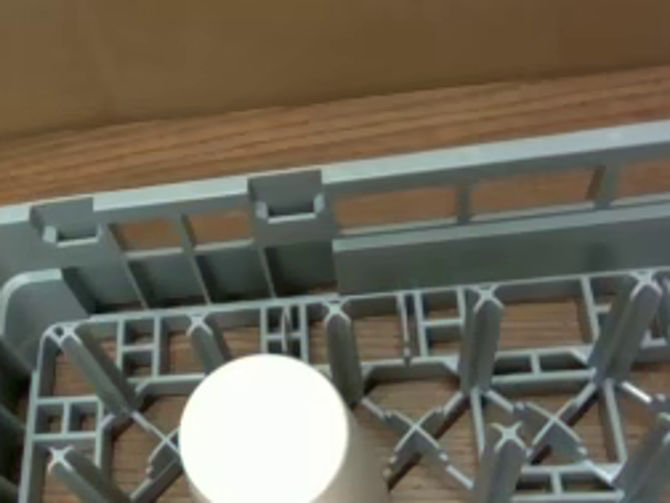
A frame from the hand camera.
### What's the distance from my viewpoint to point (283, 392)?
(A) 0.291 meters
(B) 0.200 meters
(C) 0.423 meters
A

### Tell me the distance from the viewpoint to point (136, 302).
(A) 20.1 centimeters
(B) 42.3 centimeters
B

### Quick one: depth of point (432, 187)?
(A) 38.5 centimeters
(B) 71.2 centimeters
A

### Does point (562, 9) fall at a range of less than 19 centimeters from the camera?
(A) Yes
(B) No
B

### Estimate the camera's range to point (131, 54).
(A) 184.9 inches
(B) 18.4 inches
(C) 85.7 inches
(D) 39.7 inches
B

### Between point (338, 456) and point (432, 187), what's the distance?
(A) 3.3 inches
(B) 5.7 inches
B

